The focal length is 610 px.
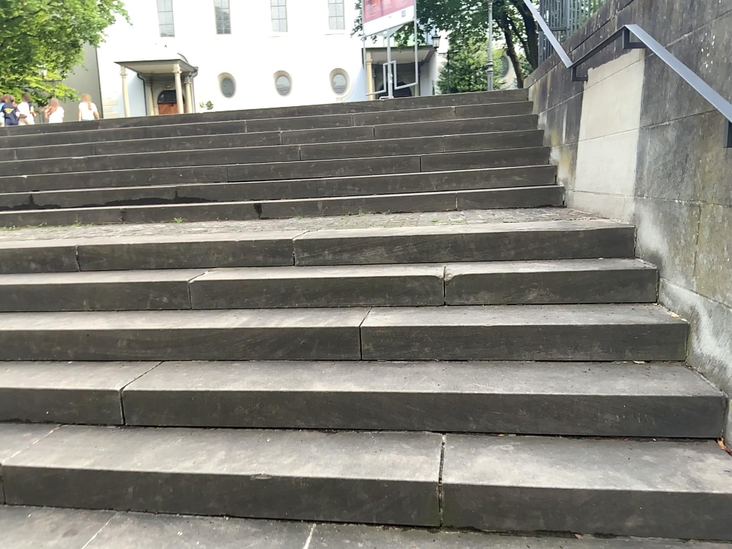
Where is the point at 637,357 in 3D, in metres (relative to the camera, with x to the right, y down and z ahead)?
(1.02, 0.30, 2.23)

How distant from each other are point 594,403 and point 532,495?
42cm

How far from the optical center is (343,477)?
1829 millimetres

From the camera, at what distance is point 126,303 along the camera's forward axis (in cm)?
299

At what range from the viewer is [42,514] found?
1995 millimetres

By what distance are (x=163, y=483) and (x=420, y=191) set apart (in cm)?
304

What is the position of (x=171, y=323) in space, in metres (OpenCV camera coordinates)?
(-0.85, 0.22, 2.77)

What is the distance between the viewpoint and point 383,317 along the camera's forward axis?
264cm

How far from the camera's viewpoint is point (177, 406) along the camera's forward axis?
224cm

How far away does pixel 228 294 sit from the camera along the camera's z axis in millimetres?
2965

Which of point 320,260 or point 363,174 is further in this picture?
point 363,174

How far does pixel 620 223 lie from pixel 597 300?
1.67ft

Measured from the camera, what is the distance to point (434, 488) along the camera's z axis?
177 centimetres

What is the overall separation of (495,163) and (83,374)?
11.1ft

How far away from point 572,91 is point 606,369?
247cm

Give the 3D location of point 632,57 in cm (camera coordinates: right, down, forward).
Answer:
(127, -101, 284)

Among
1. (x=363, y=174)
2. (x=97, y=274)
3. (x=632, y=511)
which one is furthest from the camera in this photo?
(x=363, y=174)

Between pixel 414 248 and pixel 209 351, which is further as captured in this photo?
pixel 414 248

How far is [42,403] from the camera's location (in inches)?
93.1

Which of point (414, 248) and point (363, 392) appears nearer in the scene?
point (363, 392)

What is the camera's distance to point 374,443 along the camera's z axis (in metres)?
2.04

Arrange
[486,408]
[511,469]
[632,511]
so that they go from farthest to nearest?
[486,408]
[511,469]
[632,511]

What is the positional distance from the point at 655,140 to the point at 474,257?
0.90 metres
